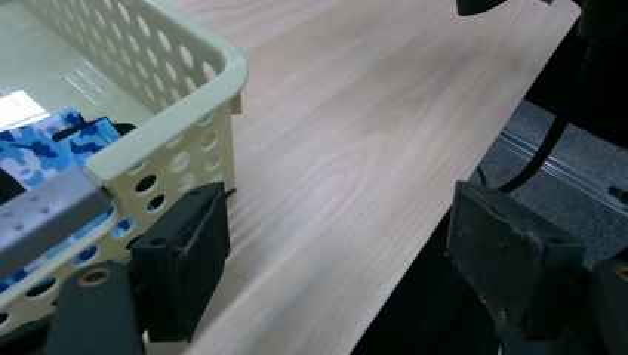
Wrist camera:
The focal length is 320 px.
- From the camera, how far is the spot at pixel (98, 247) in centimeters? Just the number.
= 11.9
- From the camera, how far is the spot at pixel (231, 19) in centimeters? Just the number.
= 27.9
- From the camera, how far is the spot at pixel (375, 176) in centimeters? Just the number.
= 20.2
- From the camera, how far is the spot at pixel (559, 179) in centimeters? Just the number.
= 114.7
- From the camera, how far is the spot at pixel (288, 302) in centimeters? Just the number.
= 15.2
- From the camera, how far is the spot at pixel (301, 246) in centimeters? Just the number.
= 17.0
